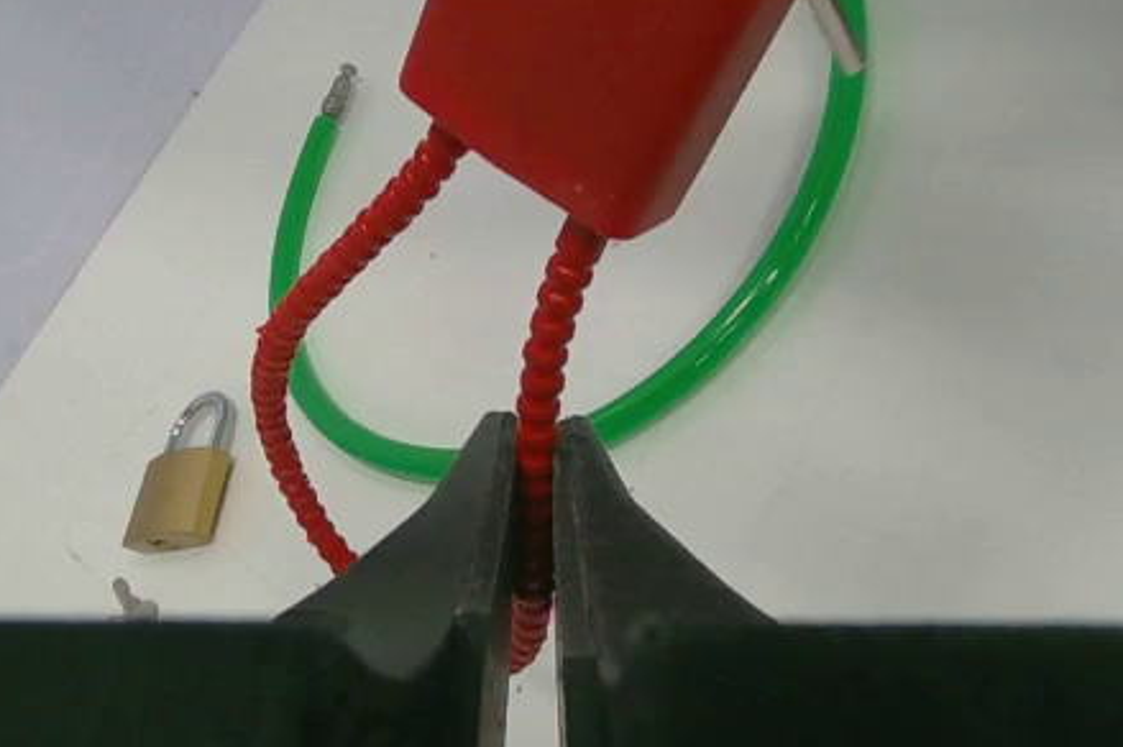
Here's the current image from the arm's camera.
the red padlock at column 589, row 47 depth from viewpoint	9.6cm
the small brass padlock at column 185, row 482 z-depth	41.8cm
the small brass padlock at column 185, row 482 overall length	7.6cm
